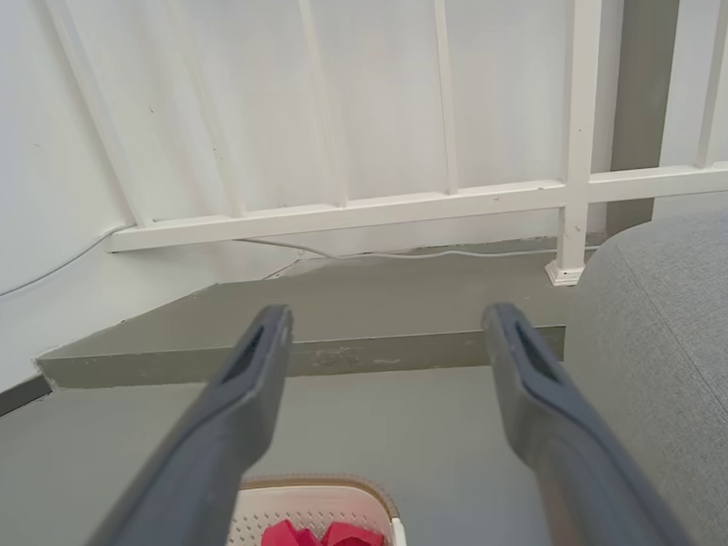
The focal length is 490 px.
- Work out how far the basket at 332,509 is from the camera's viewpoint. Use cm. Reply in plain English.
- It's about 50.2 centimetres away.
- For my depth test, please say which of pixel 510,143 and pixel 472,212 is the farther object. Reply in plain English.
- Pixel 510,143 is the farther one.
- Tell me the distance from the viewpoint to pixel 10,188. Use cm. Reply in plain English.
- Somewhere near 82.3 centimetres.
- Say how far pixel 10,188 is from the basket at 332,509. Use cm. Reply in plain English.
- I'd say 75.9 centimetres.
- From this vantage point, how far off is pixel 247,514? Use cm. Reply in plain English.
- It's about 51.4 centimetres away.
